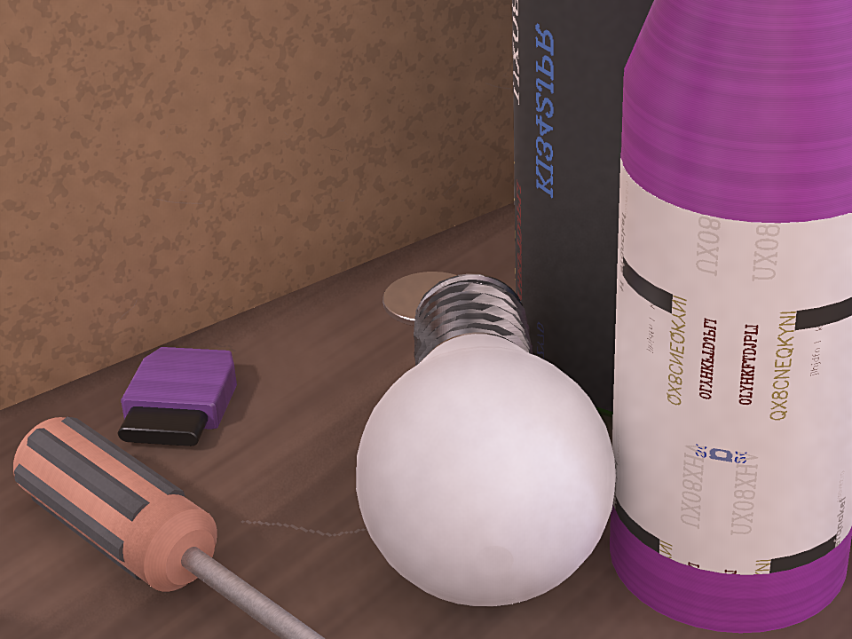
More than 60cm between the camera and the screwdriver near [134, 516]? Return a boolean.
false
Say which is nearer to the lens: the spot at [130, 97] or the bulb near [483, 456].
the bulb near [483, 456]
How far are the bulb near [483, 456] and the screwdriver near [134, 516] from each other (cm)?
7.6cm
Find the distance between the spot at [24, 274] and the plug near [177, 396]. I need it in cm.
4.6cm
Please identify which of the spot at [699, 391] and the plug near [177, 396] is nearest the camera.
the spot at [699, 391]
